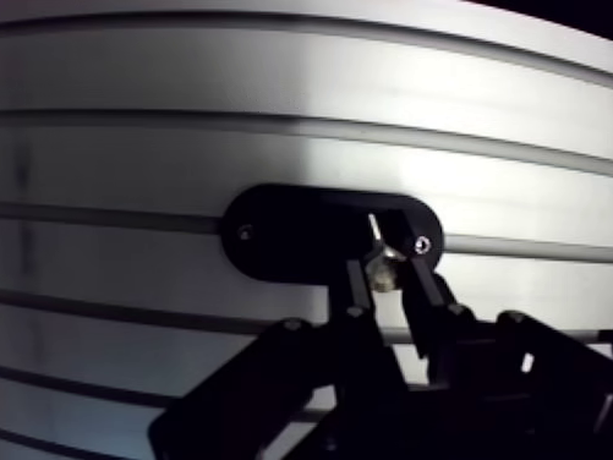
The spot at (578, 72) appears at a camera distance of 218 millimetres.
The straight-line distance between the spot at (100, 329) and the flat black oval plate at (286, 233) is 114 millimetres.
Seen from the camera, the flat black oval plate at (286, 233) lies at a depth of 212 millimetres.
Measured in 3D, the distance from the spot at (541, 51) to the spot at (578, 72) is 29 millimetres.
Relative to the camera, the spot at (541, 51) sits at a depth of 211 millimetres.
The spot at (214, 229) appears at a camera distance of 225 millimetres.
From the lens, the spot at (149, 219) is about 225 millimetres away.
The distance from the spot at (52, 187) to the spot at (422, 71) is 194 millimetres.
